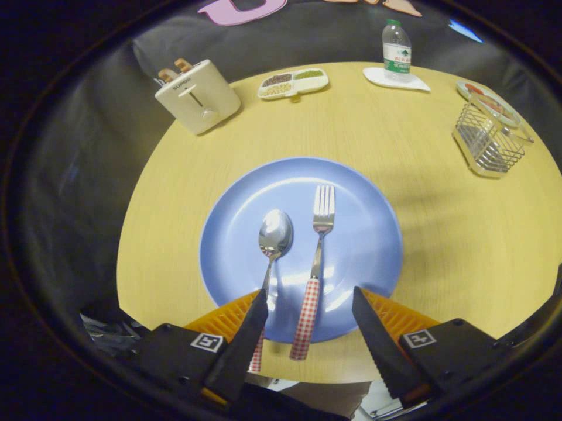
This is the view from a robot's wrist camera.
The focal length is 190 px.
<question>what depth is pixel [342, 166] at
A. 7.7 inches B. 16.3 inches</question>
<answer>A</answer>
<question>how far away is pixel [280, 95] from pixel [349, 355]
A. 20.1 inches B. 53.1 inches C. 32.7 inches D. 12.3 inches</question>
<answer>A</answer>
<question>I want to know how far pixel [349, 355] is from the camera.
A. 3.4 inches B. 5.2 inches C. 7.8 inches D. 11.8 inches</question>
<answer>B</answer>
